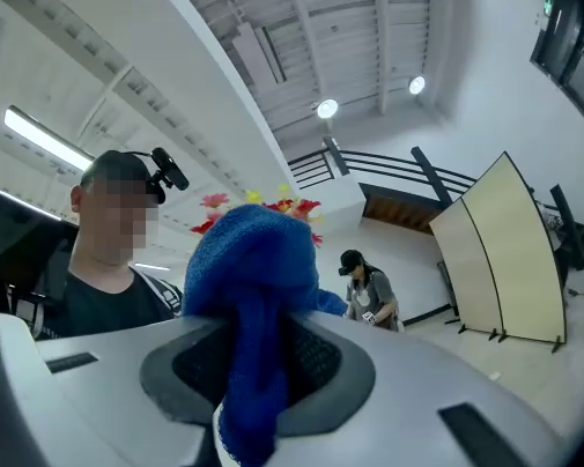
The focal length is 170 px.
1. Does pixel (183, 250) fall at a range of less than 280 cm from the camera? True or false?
false
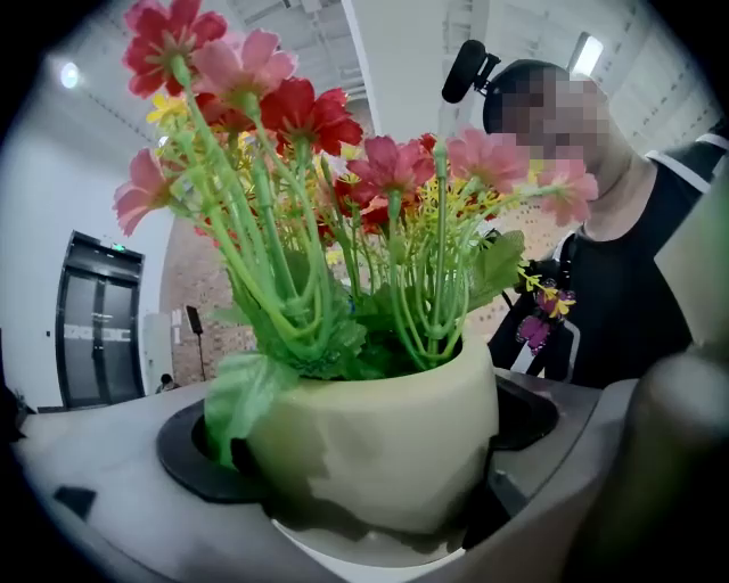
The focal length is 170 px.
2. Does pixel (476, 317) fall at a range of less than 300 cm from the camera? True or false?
true
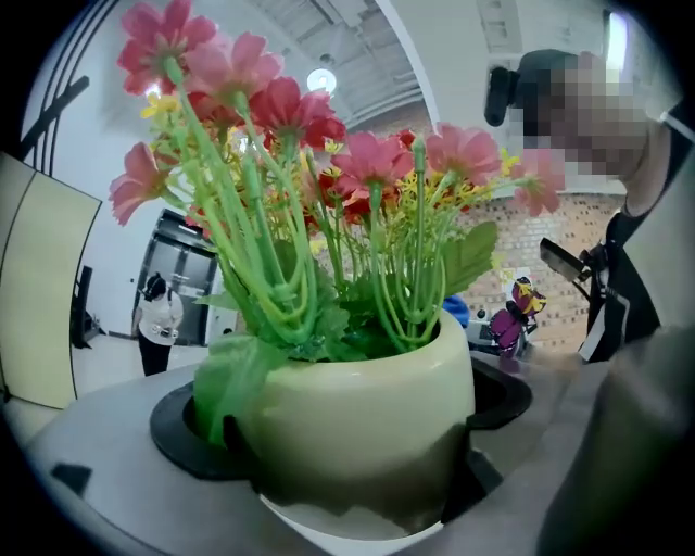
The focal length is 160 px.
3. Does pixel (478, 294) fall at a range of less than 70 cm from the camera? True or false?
false
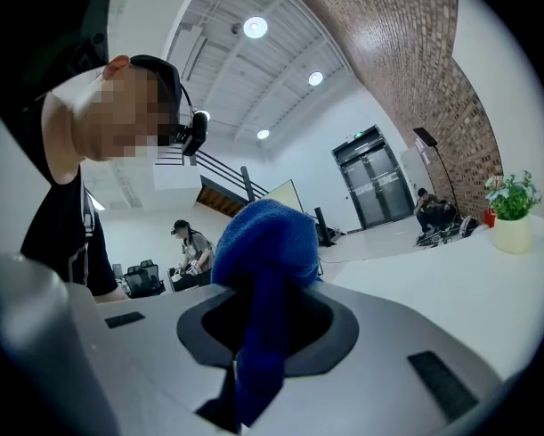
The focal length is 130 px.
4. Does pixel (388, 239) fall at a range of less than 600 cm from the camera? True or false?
true
